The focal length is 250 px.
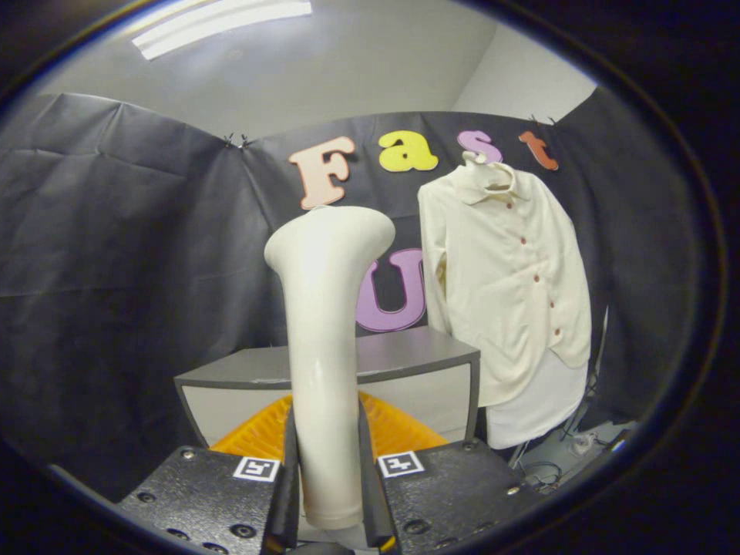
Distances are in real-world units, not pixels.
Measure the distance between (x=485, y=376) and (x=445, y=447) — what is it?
0.452 metres

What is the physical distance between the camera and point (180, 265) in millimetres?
514

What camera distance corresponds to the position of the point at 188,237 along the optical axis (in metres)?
0.556

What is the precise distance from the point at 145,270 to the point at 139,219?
0.147 m

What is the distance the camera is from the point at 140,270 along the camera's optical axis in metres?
0.393

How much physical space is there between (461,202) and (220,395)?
0.646 metres

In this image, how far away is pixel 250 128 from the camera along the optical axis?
1372 millimetres

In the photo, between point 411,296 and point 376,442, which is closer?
point 376,442

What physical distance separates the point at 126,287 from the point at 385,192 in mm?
857

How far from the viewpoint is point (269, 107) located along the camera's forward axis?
136.0 cm

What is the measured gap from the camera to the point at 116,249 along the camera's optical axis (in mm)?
329

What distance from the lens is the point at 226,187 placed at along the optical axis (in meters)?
0.745

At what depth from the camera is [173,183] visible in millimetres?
513

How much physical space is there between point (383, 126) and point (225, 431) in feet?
4.164

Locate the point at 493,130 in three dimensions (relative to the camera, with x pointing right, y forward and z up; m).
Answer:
(0.650, 0.924, 0.820)

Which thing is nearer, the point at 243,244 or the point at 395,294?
the point at 243,244

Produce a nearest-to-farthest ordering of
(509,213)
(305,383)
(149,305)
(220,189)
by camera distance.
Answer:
1. (305,383)
2. (149,305)
3. (509,213)
4. (220,189)

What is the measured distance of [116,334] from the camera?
0.301 meters

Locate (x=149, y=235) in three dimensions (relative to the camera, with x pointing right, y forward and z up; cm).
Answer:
(-51.7, 42.7, 12.6)

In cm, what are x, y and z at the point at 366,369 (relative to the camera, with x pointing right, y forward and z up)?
(-0.1, 34.5, -15.3)

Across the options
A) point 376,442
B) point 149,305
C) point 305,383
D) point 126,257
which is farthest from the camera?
point 149,305

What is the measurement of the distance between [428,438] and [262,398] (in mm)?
328

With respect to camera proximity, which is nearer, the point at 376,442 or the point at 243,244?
the point at 376,442
